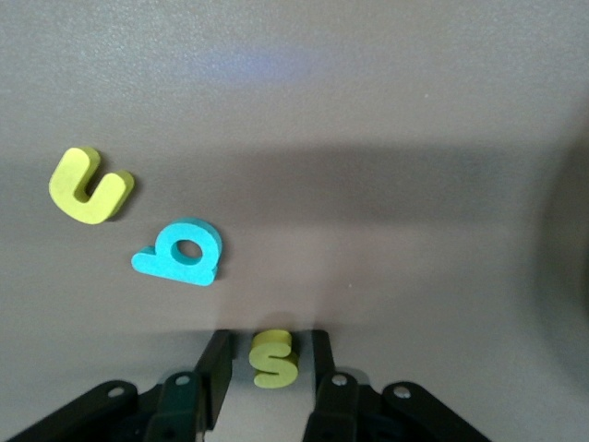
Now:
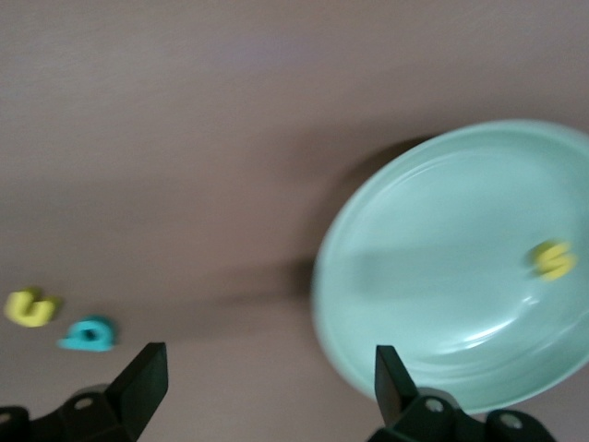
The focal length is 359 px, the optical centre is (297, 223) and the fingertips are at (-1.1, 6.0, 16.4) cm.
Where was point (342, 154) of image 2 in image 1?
out of view
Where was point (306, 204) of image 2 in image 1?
out of view
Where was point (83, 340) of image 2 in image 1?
[176, 259]
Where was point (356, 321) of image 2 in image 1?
out of view
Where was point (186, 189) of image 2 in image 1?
out of view
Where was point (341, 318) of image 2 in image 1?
out of view
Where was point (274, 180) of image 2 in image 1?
out of view
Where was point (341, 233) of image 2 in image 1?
out of view
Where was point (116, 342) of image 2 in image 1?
[220, 275]
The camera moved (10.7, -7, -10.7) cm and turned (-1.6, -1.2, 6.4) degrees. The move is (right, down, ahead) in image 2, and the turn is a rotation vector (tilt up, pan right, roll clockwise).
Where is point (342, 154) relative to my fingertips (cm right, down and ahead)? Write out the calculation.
Match in image 1: out of view, so can't triangulate
Depth ≈ 21.3 cm
Right of the camera = (x − centre x) × depth / focal length = (342 − 297) × 21.3 / 359 = 2.7 cm
Down from the camera = (y − centre y) × depth / focal length = (154 − 223) × 21.3 / 359 = -4.1 cm
From the fingertips = (right, down, depth) − fingertips = (2.7, -4.1, 21.3) − (-1.1, 6.0, 16.4) = (3.8, -10.1, 4.9) cm
Between the fingers? no
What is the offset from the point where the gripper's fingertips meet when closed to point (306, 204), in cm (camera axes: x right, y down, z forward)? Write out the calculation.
Match in image 1: out of view, so can't triangulate
Depth ≈ 22.3 cm
Right of the camera = (x − centre x) × depth / focal length = (306 − 297) × 22.3 / 359 = 0.6 cm
Down from the camera = (y − centre y) × depth / focal length = (204 − 223) × 22.3 / 359 = -1.2 cm
From the fingertips = (right, down, depth) − fingertips = (0.6, -1.2, 22.3) − (-1.1, 6.0, 16.4) = (1.7, -7.2, 5.9) cm
Between the fingers? no
